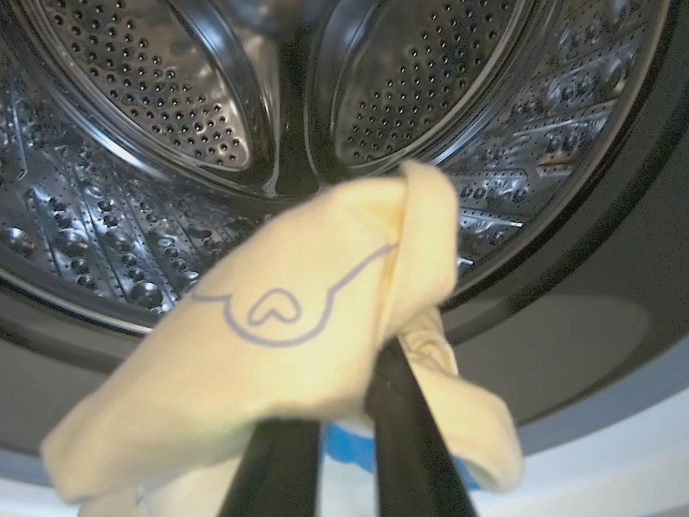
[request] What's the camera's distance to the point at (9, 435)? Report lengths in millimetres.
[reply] approx. 164 mm
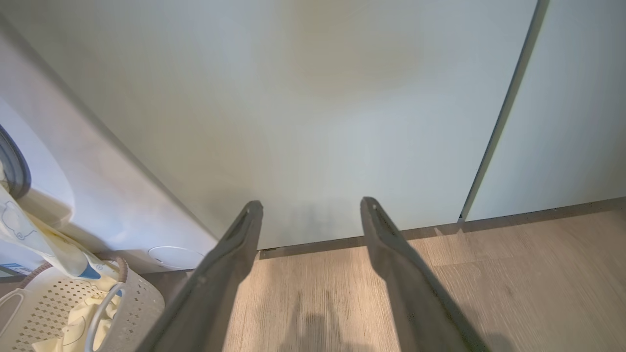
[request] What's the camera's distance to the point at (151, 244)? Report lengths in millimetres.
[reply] approx. 427 mm
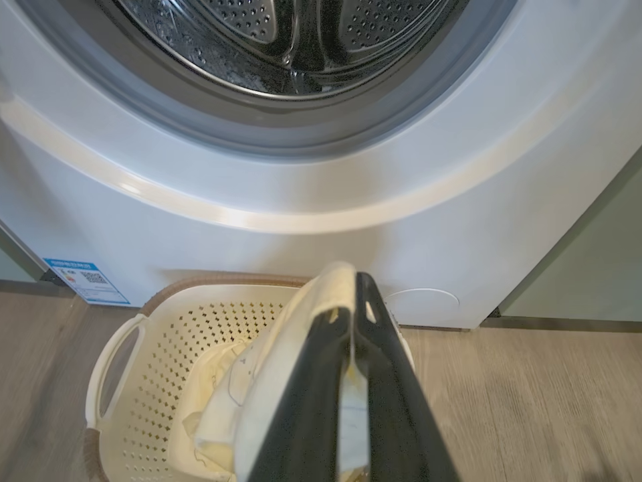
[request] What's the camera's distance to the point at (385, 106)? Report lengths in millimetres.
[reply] approx. 239 mm
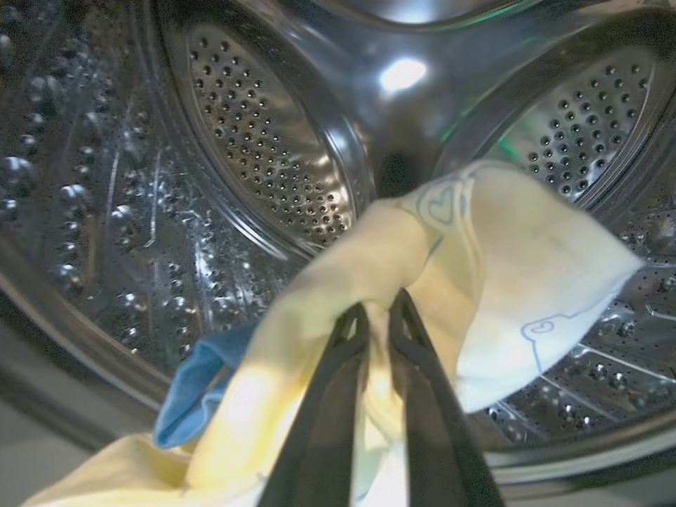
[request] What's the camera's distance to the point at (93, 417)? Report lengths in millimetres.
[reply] approx. 174 mm
